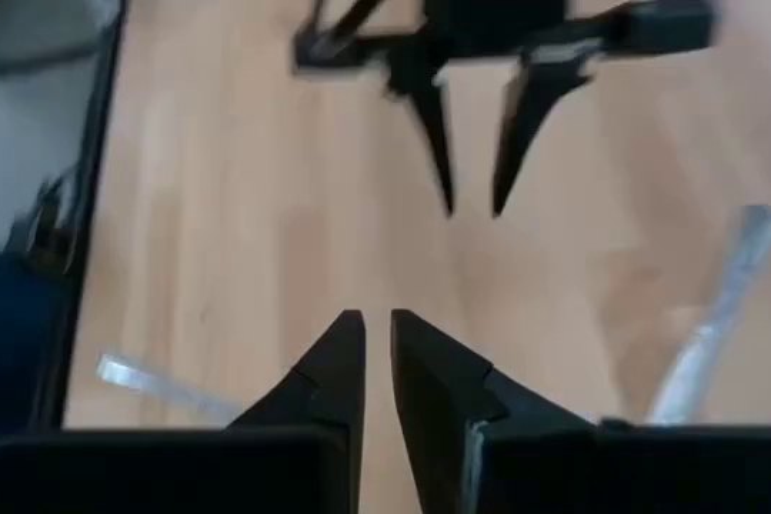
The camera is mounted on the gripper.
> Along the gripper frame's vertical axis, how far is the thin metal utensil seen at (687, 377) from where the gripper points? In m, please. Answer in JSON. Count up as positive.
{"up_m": -0.127}
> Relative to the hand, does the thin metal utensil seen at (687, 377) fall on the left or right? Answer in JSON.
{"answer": "right"}
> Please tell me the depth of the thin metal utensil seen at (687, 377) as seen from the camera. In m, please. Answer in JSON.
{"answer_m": 0.303}
